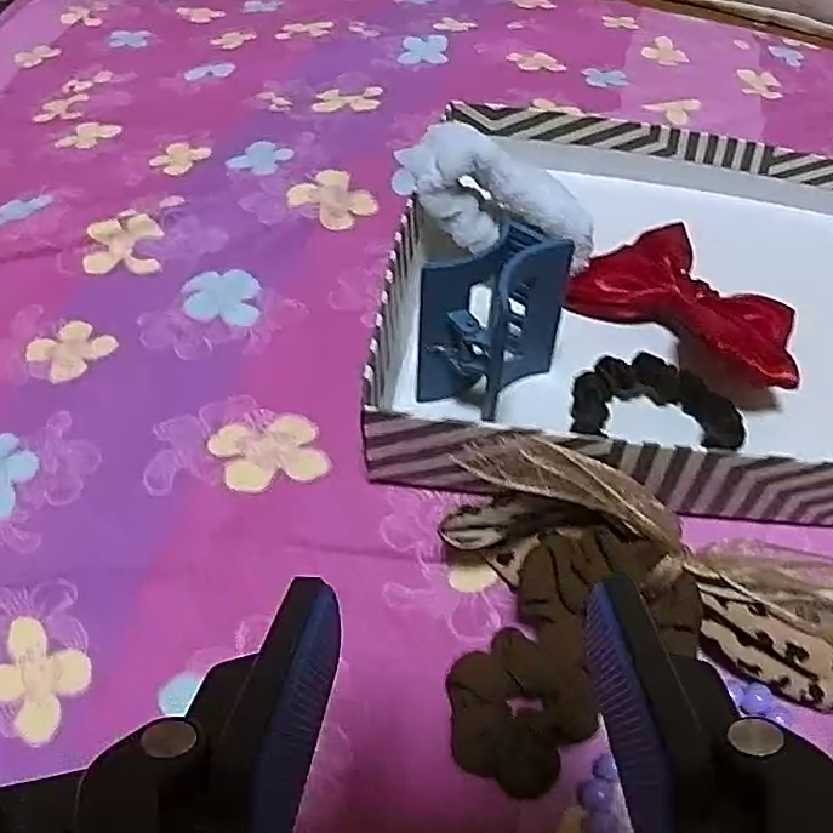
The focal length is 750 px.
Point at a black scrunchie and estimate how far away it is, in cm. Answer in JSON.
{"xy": [659, 387], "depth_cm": 27.7}
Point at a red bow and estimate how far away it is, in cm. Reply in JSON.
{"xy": [684, 300], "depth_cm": 29.7}
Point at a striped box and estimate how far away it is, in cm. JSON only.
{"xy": [757, 494], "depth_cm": 23.5}
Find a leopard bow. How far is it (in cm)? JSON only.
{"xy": [757, 621], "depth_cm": 19.6}
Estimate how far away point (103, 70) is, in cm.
49.6
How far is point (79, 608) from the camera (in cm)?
21.4
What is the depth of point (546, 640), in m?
0.199
